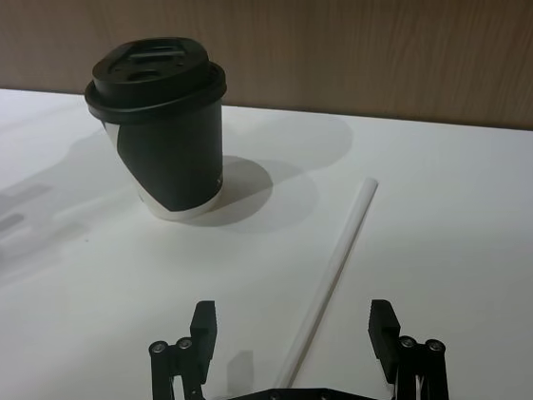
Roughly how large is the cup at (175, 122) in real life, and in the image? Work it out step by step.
Physical size ≈ 11.8 cm
Edges: (128, 43), (218, 195)
Size in pixels = √((218 − 128)² + (195 − 43)²) = 177 px
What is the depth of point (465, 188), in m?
0.301
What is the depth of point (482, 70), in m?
0.336
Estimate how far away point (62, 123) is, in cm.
41.4
